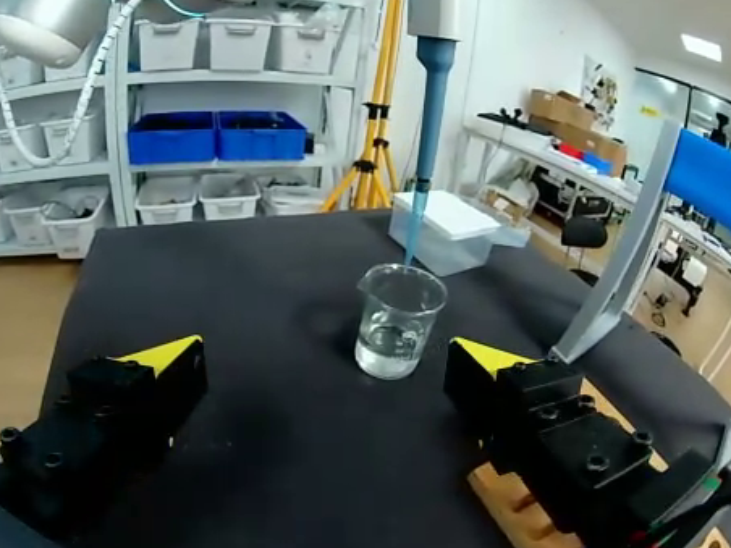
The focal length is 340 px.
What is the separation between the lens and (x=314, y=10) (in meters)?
1.435

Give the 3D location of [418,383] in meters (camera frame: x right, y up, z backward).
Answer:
(0.047, -0.097, -0.288)

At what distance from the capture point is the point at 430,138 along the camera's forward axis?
0.175 m

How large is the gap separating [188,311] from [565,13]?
4248 mm

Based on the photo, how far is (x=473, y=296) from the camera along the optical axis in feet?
1.344

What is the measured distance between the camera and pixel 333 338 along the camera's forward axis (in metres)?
0.318

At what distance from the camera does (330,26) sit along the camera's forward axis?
118.6 centimetres

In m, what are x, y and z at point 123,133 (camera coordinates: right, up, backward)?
(-1.075, 0.597, -1.144)

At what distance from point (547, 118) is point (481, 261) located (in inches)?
120.38

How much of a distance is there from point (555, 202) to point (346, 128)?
7.179 ft

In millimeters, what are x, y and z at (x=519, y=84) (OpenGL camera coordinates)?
(1533, 1714, -2645)

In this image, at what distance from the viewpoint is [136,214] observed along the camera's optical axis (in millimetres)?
1391

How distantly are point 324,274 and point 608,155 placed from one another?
324.6cm

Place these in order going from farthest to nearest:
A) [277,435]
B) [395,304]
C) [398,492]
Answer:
1. [395,304]
2. [277,435]
3. [398,492]

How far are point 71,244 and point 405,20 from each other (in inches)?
96.40

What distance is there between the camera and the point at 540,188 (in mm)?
3018

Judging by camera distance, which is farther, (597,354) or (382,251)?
(382,251)

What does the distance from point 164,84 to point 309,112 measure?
941 mm

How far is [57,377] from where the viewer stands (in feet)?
0.622

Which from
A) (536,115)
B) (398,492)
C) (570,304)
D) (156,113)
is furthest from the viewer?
(536,115)

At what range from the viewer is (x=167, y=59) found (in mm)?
1036

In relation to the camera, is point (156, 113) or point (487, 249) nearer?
point (487, 249)

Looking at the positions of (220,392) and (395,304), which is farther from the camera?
(395,304)
